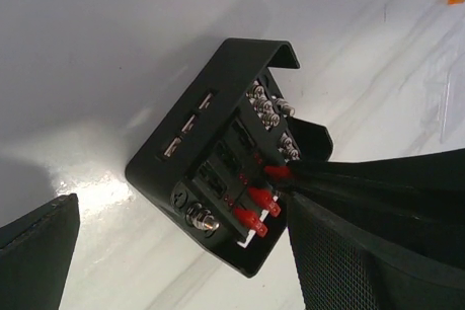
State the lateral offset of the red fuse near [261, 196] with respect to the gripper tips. Roughly 45 millimeters to the right for the red fuse near [261, 196].
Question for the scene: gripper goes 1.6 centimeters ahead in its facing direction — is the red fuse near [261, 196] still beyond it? Yes.
